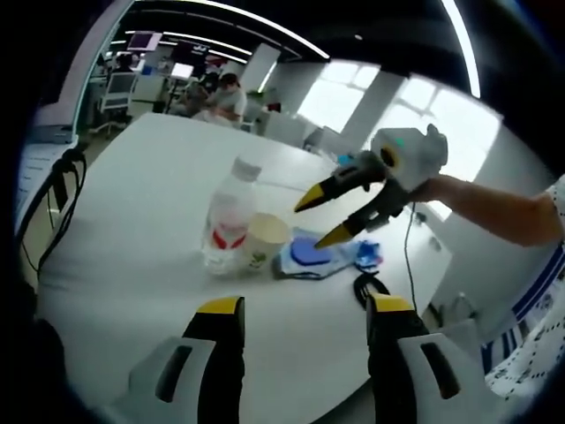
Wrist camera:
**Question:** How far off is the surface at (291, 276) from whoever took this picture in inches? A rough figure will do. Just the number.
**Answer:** 13

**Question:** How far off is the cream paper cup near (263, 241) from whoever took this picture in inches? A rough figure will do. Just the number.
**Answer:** 10

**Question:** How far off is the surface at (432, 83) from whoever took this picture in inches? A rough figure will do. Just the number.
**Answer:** 72

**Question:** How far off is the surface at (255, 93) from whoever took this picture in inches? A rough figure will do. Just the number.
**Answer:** 110

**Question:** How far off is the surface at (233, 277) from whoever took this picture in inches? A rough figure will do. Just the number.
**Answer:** 11

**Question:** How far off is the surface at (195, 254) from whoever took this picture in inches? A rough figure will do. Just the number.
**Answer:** 10

